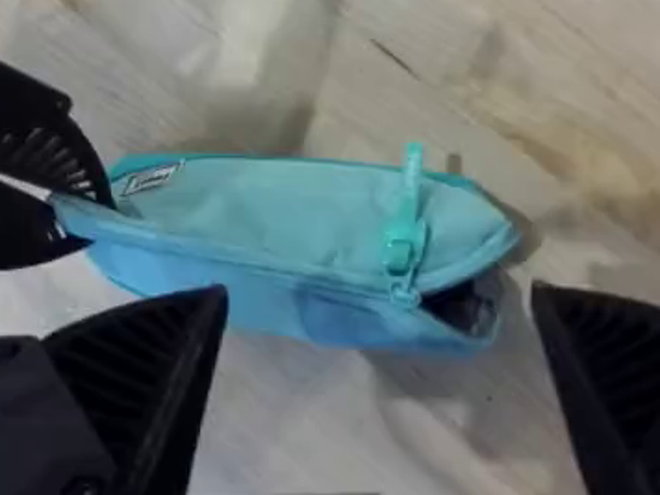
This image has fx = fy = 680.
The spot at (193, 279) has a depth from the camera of 30.6 centimetres.
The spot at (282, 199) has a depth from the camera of 30.9 centimetres.
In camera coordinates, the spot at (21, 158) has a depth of 29.6 centimetres.
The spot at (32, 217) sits 30.4 centimetres from the camera.
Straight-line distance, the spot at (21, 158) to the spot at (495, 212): 20.4 centimetres.
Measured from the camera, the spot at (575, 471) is 33.3 centimetres away.
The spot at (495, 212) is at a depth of 29.3 centimetres.
